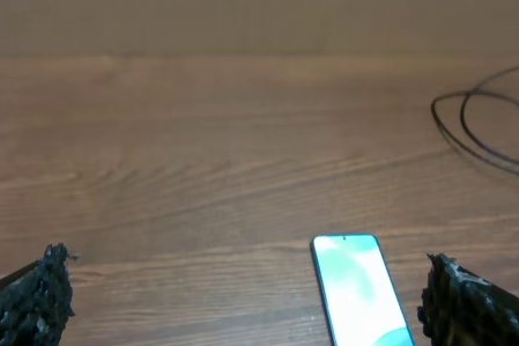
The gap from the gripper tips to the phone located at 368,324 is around 31 centimeters.
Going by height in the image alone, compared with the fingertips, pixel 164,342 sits lower.
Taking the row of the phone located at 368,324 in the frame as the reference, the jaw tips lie above it.
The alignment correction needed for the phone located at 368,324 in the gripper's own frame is 11 centimeters to the right and 24 centimeters down.
